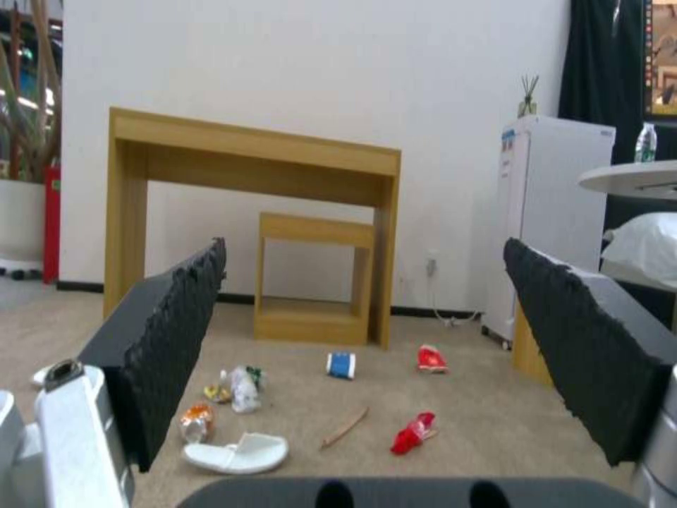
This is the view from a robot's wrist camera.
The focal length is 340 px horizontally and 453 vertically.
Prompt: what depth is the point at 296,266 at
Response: 2.2 m

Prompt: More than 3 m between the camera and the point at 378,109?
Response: No

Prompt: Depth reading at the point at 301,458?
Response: 0.9 m

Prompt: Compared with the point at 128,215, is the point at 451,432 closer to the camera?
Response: Yes

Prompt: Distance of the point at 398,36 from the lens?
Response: 2.2 m

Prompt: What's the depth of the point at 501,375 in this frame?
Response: 1.6 m

